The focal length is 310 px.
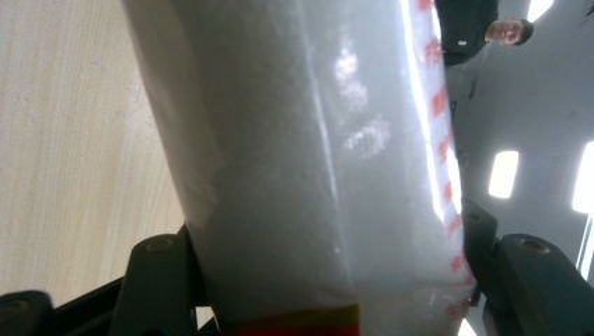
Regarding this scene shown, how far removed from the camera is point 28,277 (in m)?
0.18

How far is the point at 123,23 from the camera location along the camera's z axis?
8.05 inches

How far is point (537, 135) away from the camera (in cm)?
207.0

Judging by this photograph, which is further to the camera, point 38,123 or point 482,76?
point 482,76

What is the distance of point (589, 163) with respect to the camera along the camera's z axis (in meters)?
1.84

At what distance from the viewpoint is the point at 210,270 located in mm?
69

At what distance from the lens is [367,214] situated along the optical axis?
0.212ft

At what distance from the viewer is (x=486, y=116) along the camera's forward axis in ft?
7.71

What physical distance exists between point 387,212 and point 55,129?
0.643 feet

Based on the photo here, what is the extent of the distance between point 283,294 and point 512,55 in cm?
286.5

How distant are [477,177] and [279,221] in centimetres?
268.4

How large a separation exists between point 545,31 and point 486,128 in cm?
72.9

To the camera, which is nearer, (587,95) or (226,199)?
(226,199)

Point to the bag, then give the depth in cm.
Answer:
[315, 156], 6.1 cm

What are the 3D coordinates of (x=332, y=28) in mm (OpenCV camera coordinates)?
(7, -25, 55)

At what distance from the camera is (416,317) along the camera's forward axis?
68 mm

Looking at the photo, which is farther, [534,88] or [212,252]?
[534,88]

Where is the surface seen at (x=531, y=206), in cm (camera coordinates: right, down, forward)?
(159.5, 26.3, 204.8)
